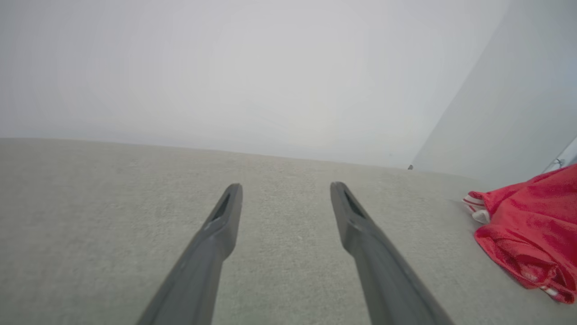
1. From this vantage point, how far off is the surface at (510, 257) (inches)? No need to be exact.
10 in
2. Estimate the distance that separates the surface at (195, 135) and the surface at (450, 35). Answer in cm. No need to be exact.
66 cm
